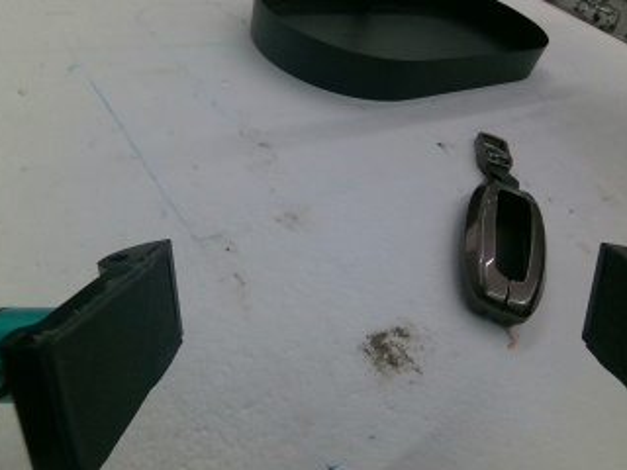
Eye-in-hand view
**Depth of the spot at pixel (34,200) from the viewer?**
177 mm

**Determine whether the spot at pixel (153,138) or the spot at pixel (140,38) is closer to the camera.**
the spot at pixel (153,138)

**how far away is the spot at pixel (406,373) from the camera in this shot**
155 mm

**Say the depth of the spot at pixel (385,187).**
229 mm

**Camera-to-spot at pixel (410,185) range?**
235 mm

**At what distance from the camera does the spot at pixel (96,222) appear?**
175 mm

